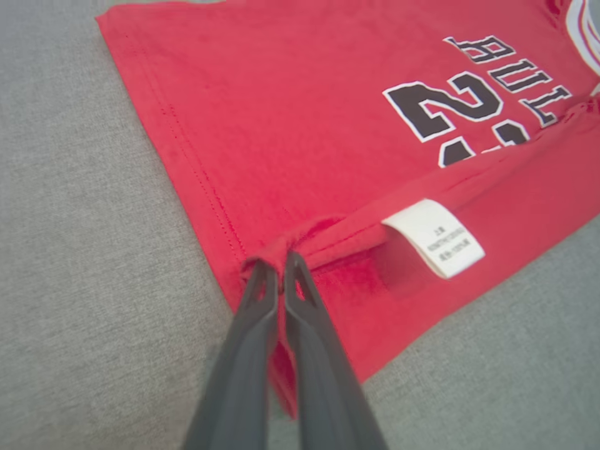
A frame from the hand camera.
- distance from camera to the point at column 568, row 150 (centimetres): 19.9
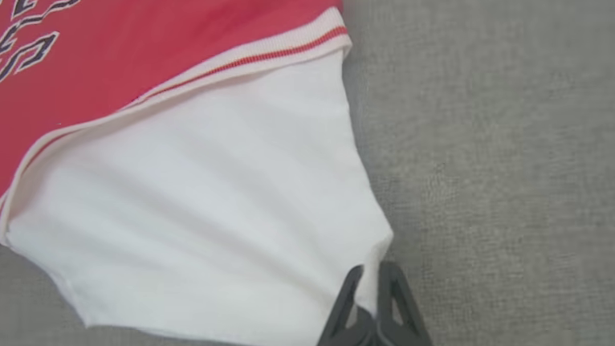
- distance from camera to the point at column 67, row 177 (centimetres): 17.9
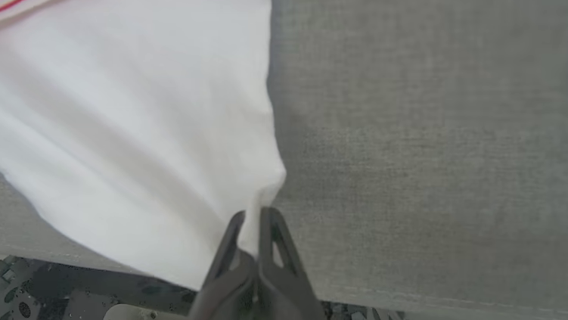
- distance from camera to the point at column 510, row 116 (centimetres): 11.5
